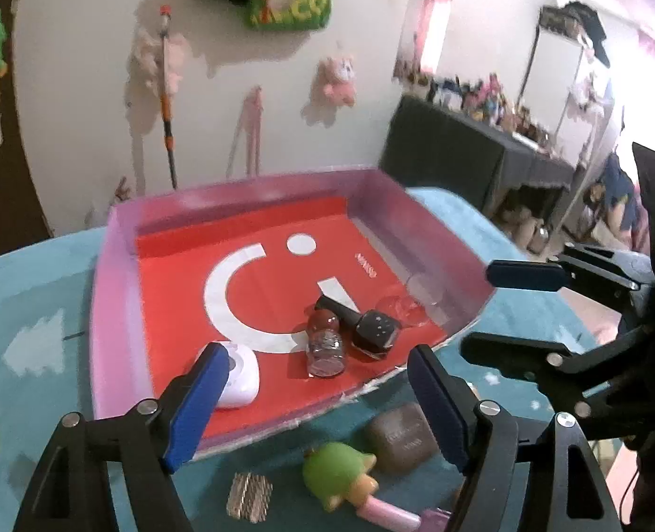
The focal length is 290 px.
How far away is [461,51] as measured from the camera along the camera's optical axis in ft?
4.082

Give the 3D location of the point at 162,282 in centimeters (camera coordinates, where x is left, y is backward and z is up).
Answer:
(16.1, -25.1, -1.5)

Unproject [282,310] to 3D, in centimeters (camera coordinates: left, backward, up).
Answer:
(4.0, -25.7, -4.0)

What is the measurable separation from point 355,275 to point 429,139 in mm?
1222

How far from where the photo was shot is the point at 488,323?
0.931ft

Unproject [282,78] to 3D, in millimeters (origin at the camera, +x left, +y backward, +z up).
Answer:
(181, -1040, 797)

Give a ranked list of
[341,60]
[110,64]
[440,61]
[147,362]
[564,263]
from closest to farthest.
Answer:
[564,263]
[147,362]
[110,64]
[341,60]
[440,61]

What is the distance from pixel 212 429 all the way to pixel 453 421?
16.1cm

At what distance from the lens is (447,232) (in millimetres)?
282

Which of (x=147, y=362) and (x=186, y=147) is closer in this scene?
(x=147, y=362)

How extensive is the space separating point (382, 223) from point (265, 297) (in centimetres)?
18.5

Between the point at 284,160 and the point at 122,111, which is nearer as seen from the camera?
the point at 122,111

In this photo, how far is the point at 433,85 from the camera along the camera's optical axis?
4.074 ft

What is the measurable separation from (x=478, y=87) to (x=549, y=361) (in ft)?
6.043

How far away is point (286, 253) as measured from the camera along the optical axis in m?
0.311

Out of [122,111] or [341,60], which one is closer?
[122,111]

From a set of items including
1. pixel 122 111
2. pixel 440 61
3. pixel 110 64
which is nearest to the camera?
pixel 110 64

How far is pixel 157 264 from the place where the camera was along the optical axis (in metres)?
0.265

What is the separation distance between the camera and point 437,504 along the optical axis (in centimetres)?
14.6

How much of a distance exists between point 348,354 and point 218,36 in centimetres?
118.3

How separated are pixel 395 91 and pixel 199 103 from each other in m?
0.977

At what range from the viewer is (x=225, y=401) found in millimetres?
165

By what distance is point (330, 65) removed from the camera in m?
1.035
